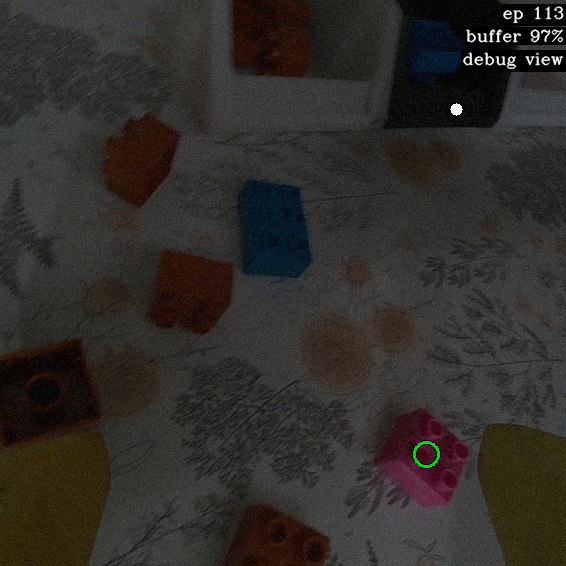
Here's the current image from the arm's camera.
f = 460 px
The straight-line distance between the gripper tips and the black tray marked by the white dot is 31.0 centimeters.
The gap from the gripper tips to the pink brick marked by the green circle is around 13.7 centimeters.
